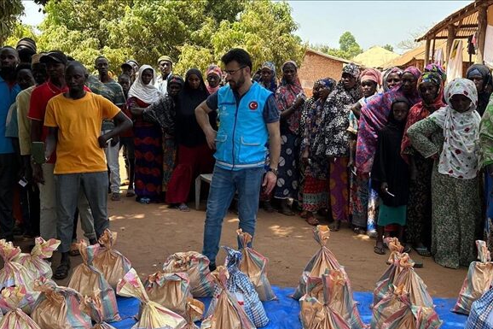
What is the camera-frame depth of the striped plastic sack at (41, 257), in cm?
385.5
